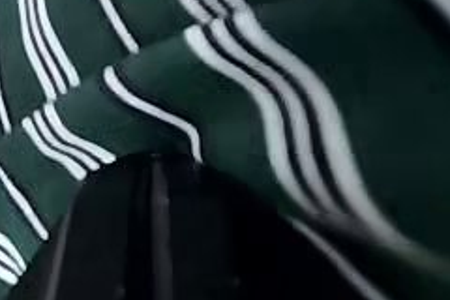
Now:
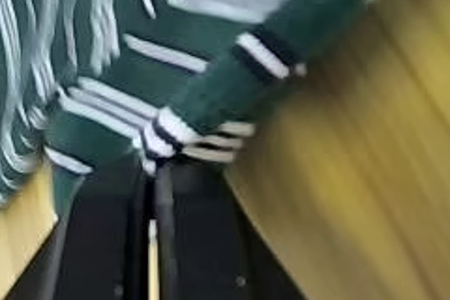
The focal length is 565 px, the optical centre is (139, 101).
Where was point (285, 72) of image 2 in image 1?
moved
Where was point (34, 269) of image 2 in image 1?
on the gripper
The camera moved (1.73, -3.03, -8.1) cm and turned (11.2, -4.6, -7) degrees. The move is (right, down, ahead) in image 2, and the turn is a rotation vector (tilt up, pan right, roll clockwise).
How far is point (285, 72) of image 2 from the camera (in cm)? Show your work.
Same point in image 1: it moved, so can't triangulate
Depth by eye ≈ 8.7 cm
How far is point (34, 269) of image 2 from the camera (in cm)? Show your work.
Same point in image 1: it moves with the camera, so can't triangulate
Depth by eye ≈ 6.8 cm
